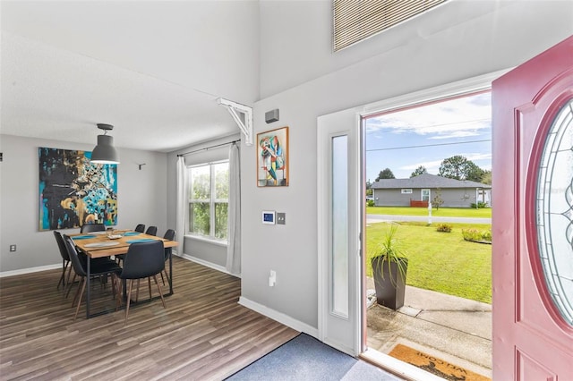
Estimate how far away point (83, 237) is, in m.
4.008
